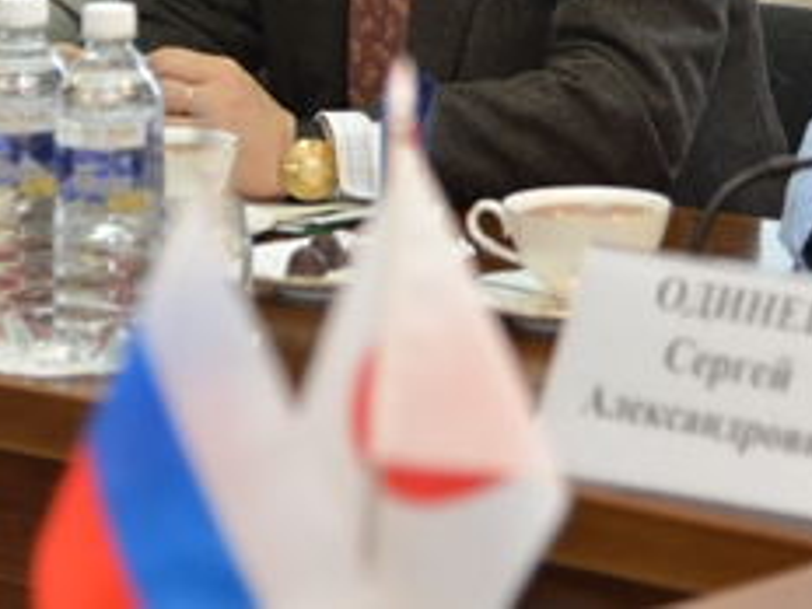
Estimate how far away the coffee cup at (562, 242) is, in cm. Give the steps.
Opposite edges: (465, 227), (667, 227)
Real span ≈ 12.3 cm
Span in pixels = 667 − 465 = 202 px
Focal length ≈ 4840 px
Depth = focal length × real span ÷ span in pixels = 4840 × 12.3 ÷ 202 = 294.7 cm
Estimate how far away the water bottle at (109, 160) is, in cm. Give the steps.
Opposite edges: (109, 1), (109, 361)
Real span ≈ 21.1 cm
Span in pixels = 361 − 1 = 360 px
Depth = focal length × real span ÷ span in pixels = 4840 × 21.1 ÷ 360 = 283.7 cm
